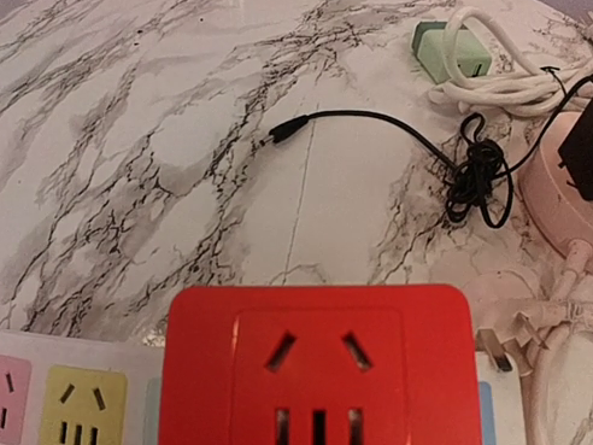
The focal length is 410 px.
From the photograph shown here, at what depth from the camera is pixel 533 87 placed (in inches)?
8.03

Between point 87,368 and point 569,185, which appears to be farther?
point 569,185

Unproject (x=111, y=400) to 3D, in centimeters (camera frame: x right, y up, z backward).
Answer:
(-5.7, -5.3, -10.7)

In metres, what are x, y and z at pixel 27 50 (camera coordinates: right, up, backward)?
(-0.215, 0.140, -0.259)

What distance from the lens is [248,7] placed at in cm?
26.6

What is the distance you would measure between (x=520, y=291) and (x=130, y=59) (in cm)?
26.0

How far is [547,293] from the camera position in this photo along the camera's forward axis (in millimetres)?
155

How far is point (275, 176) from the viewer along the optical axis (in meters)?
0.187

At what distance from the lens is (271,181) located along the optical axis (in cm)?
18.6

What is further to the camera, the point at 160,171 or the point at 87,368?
the point at 160,171

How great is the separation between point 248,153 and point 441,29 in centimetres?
14.5

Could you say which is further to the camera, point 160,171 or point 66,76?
point 66,76

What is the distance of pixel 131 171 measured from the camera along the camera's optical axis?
0.625 ft

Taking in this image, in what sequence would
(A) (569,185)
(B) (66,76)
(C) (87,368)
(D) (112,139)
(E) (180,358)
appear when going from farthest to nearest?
1. (B) (66,76)
2. (D) (112,139)
3. (A) (569,185)
4. (C) (87,368)
5. (E) (180,358)

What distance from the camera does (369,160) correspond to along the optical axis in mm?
192

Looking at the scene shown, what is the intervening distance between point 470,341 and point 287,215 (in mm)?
124

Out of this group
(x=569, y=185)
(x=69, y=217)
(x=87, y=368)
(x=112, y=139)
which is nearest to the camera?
(x=87, y=368)

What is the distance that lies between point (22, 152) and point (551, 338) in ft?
0.947

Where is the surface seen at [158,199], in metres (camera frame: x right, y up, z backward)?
(-0.064, 0.011, -0.182)

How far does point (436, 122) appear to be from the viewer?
0.206m

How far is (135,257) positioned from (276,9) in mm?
201

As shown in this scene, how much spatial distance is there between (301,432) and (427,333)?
2.5 centimetres

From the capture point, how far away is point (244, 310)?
0.211 ft
